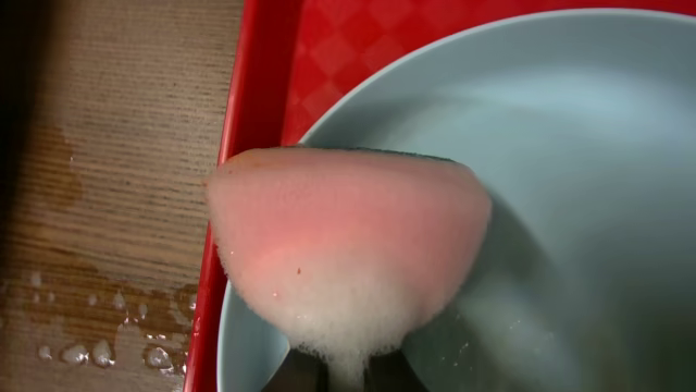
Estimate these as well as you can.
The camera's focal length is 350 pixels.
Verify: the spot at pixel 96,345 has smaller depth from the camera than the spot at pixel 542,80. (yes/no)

no

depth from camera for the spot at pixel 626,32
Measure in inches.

3.5

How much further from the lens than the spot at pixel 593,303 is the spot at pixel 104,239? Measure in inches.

1.0

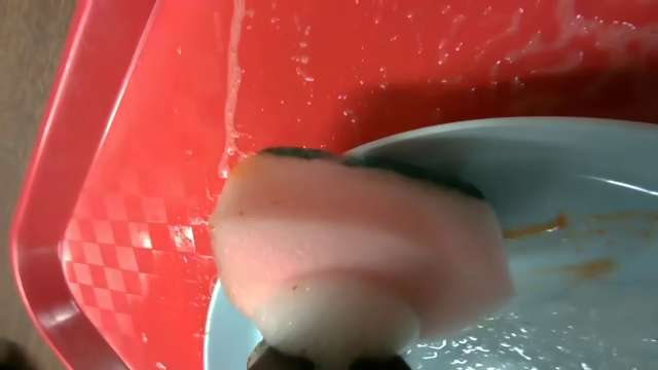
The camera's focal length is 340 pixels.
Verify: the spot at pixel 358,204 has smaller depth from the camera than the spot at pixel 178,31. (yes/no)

yes

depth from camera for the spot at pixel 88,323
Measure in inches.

6.9

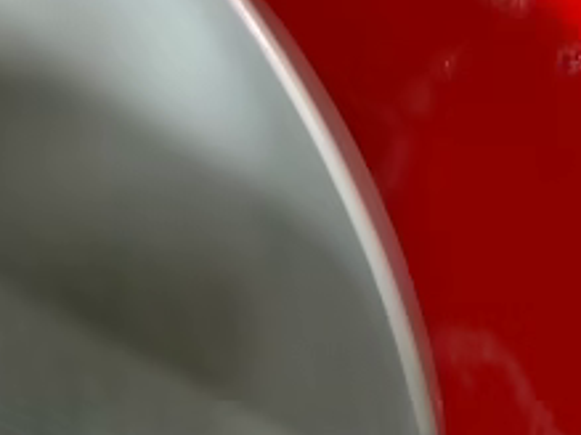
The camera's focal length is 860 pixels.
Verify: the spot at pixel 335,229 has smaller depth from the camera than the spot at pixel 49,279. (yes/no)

yes

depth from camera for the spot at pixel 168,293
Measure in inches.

4.9

